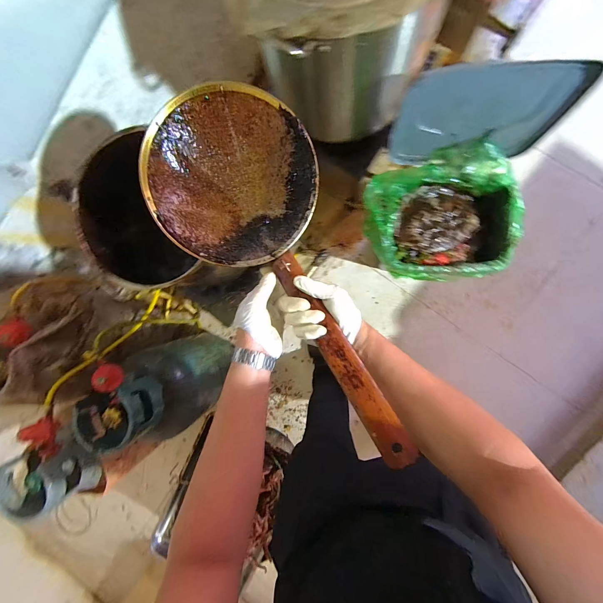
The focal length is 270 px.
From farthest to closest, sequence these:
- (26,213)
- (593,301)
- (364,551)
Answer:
(593,301)
(26,213)
(364,551)

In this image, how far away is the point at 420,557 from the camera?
0.439 m

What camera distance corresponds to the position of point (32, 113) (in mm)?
882

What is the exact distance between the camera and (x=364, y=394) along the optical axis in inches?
14.01

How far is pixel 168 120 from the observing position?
423 mm

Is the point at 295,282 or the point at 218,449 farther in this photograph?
the point at 295,282

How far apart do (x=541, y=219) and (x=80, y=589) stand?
2.908m

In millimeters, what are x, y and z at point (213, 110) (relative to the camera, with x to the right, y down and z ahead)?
(-141, -306, 438)

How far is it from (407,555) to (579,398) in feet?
3.486

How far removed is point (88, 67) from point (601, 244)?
74.18 inches

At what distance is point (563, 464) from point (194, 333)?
1624 mm

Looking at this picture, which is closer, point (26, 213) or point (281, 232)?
point (281, 232)

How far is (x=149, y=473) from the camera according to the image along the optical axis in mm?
1341

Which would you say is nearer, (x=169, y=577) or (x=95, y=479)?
(x=169, y=577)

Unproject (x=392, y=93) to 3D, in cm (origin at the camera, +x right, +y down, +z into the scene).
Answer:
(25.0, -57.2, 75.0)

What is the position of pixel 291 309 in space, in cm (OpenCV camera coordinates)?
(-1.5, 1.2, 40.6)

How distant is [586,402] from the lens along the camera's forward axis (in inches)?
40.30

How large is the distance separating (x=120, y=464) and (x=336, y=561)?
0.759 m

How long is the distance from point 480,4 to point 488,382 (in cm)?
137.8

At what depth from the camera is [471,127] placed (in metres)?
0.675

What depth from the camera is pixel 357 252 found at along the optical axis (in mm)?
1258

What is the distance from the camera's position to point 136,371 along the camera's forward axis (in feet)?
2.808

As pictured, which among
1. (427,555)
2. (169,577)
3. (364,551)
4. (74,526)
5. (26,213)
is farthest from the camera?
(74,526)
